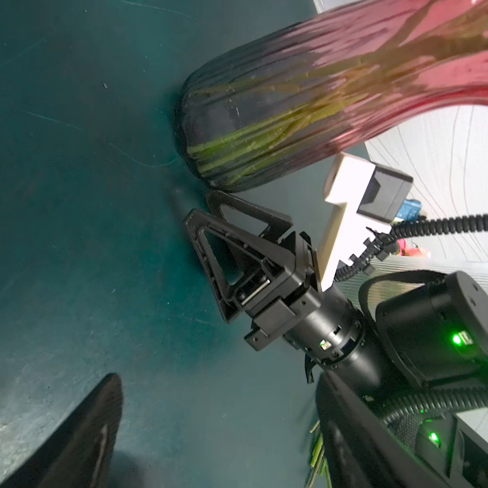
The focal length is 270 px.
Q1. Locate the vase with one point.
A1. (297, 105)

